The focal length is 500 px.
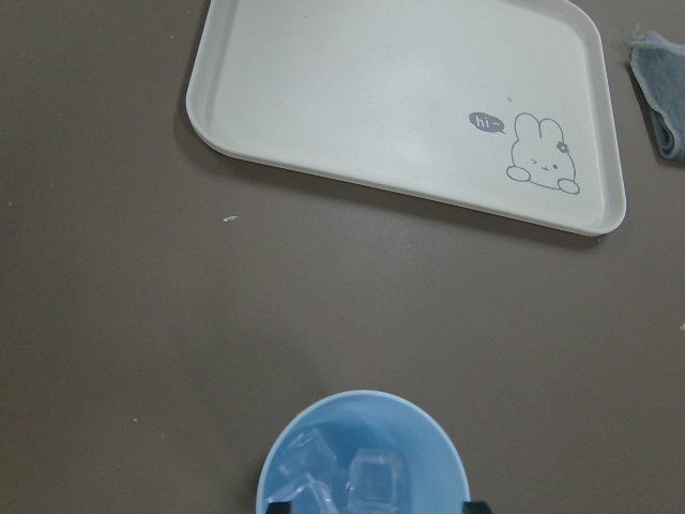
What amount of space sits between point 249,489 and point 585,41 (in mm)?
430

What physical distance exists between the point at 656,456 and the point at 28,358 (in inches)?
13.88

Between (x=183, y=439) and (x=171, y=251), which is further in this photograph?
(x=171, y=251)

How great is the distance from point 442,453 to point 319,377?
8.4 cm

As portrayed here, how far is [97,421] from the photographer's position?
0.230 m

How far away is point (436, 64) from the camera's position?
0.365m

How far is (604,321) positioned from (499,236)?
89 millimetres

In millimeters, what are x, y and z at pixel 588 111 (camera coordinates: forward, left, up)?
(393, -194, 117)

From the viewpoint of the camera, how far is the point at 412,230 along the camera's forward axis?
0.311m

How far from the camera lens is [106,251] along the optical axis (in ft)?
0.844

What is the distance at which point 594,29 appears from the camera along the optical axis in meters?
0.422

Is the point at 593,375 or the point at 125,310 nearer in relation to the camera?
the point at 125,310

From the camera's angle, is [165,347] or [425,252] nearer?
[165,347]

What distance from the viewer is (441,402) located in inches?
10.93

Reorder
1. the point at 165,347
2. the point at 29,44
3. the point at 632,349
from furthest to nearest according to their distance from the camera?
the point at 632,349, the point at 29,44, the point at 165,347

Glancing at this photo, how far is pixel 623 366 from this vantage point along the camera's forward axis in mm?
318

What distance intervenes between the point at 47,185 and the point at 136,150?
0.049 m

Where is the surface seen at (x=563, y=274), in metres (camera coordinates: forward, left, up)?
(0.331, -0.146, -0.010)

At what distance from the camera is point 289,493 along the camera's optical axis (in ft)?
0.764

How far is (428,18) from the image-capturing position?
0.380m

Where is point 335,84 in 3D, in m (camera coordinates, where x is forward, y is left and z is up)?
(0.334, 0.005, 0.118)

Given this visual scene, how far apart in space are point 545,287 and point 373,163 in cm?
13.8

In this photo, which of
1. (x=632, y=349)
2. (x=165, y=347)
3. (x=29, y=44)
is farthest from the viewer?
(x=632, y=349)
